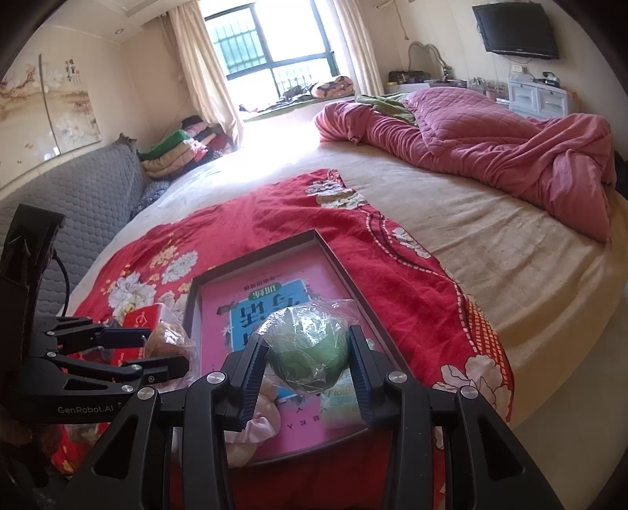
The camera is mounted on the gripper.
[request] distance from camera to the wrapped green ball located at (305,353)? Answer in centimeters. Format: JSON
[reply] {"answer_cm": 9.2}
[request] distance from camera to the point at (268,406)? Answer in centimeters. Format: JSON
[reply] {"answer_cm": 18.1}
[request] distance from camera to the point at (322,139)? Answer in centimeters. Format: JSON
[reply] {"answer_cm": 107.2}
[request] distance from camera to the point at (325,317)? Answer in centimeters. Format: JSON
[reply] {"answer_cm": 11.0}
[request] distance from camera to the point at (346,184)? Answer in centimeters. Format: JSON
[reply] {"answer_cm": 59.8}
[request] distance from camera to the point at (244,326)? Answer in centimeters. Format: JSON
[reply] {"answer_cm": 30.5}
